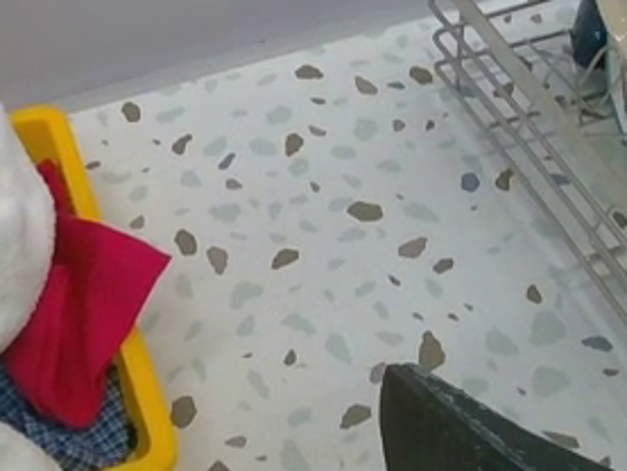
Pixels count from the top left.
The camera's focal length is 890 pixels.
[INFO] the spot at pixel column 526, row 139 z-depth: 0.606 m
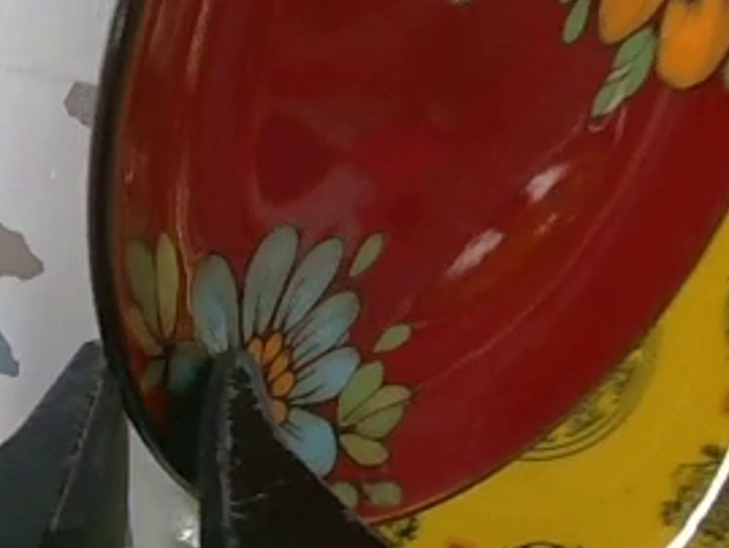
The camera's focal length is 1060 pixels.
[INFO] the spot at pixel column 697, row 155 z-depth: 0.204 m
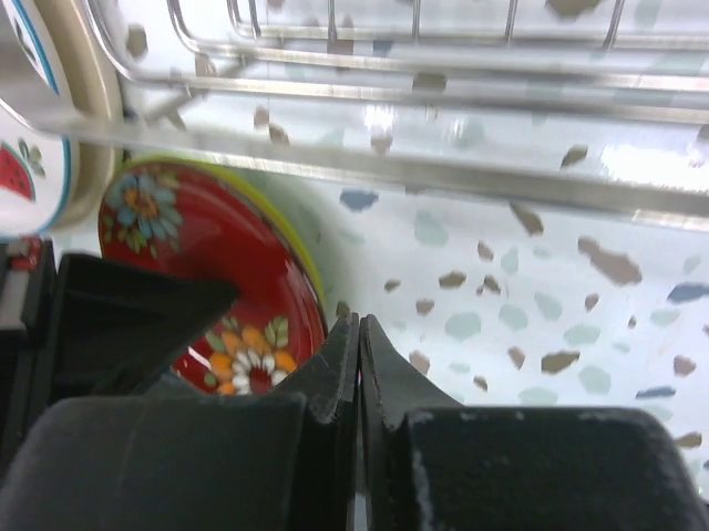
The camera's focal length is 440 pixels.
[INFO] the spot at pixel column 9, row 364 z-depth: 0.151 m
